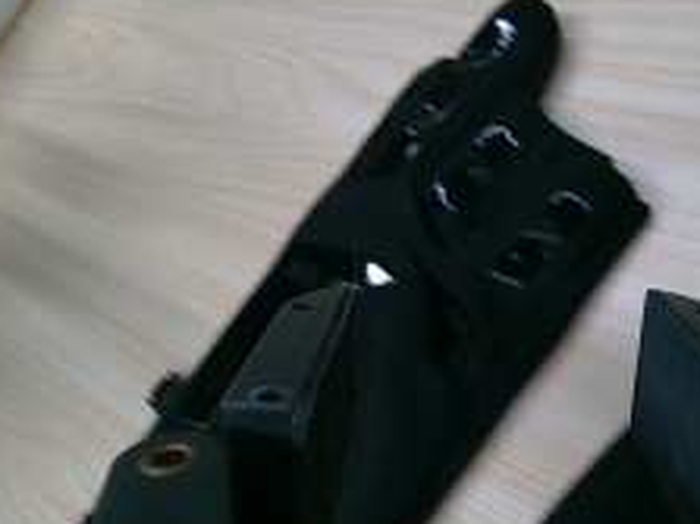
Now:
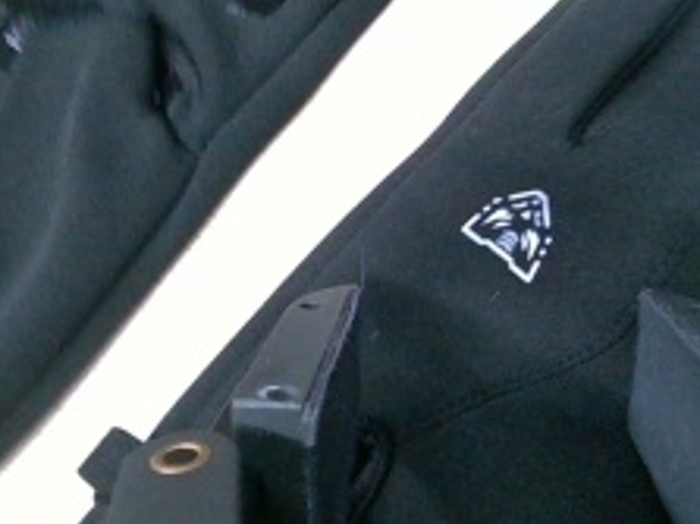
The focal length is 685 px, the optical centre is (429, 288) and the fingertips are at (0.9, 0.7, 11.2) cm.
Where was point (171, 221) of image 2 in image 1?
[453, 452]
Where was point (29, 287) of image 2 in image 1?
[354, 507]
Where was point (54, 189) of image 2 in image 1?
[367, 424]
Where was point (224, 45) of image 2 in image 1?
[489, 306]
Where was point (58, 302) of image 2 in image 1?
[375, 520]
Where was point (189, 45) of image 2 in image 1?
[462, 306]
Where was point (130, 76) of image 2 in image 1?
[418, 332]
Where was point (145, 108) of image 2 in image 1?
[431, 358]
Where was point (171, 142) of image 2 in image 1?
[451, 387]
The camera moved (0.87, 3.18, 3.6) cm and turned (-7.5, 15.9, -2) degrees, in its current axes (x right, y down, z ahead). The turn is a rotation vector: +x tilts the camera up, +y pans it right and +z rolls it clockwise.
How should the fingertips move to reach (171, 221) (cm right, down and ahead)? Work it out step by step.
In image 1: (453, 452)
Lens distortion: small
With the camera's turn undone = (453, 452) rotated by (7.5, -15.9, 2) degrees = (257, 360)
Shift in y = 360 − 221 = 139 px
Pixels from centre = 360 − 288 = 72 px
Depth = (focal length × move down − pixels from centre × move ahead) / shift = (685 × 3.18 − 72 × 3.6) / 139 = (2178.3 − 259.2) / 139 = 1919.1 / 139 = 13.8 cm
Right of the camera = (x − centre x) × depth / focal length = (171 − 429) × 13.8 / 685 = -5.2 cm
Down from the camera = (y − centre y) × depth / focal length = (221 − 288) × 13.8 / 685 = -1.3 cm
From the fingertips = (right, down, depth) − fingertips = (-5.2, -1.3, 13.8) − (0.9, 0.7, 11.2) = (-6.1, -2.0, 2.6) cm
Between the fingers? no
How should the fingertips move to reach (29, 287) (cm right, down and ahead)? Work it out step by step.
In image 1: (354, 507)
Lens distortion: small
With the camera's turn undone = (354, 507) rotated by (7.5, -15.9, 2) degrees = (150, 417)
Shift in y = 417 − 287 = 130 px
Pixels from centre = 417 − 288 = 129 px
Depth = (focal length × move down − pixels from centre × move ahead) / shift = (685 × 3.18 − 129 × 3.6) / 130 = (2178.3 − 464.4) / 130 = 1713.9 / 130 = 13.2 cm
Right of the camera = (x − centre x) × depth / focal length = (29 − 429) × 13.2 / 685 = -7.7 cm
Down from the camera = (y − centre y) × depth / focal length = (287 − 288) × 13.2 / 685 = 0.0 cm
From the fingertips = (right, down, depth) − fingertips = (-7.7, 0.0, 13.2) − (0.9, 0.7, 11.2) = (-8.6, -0.7, 2.0) cm
Between the fingers? no
